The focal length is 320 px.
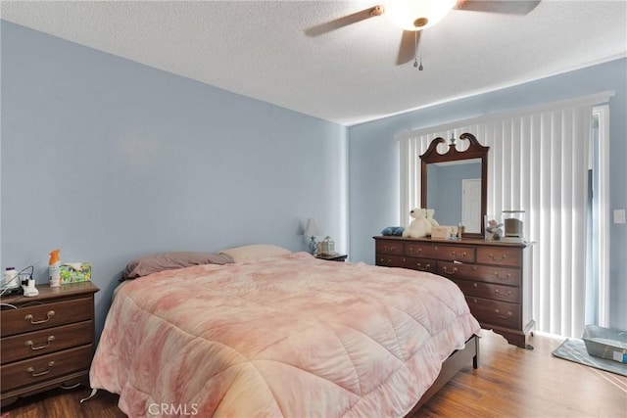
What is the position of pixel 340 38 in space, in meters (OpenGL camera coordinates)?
(0.20, 1.27, -2.37)

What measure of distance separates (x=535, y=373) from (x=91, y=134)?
12.6ft

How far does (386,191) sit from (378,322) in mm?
3063

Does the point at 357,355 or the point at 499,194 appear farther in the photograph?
the point at 499,194

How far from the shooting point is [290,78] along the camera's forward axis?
10.2 ft

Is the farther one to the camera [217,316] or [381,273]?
[381,273]

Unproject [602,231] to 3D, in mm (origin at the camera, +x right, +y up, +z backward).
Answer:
(2590, -202, -2832)

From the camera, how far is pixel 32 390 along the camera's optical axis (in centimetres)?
196

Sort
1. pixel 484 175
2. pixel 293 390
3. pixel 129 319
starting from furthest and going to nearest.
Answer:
pixel 484 175, pixel 129 319, pixel 293 390

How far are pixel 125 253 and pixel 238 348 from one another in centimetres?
202

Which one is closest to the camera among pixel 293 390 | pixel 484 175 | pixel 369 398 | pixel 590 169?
pixel 293 390

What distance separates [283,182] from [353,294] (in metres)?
2.35

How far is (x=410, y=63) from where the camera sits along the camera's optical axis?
109 inches

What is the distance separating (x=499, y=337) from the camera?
2984 mm

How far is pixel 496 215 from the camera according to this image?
3.39m

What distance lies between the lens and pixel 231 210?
3.43 meters

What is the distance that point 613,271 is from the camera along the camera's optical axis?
9.13ft

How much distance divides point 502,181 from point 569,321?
1.45 meters

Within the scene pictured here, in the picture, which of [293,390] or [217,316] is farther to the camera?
[217,316]

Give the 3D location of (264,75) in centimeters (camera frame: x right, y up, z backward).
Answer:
(-48, 128, -304)

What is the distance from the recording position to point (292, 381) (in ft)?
3.66

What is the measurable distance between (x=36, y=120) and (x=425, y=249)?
3570 millimetres

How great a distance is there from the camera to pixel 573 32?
90.4 inches
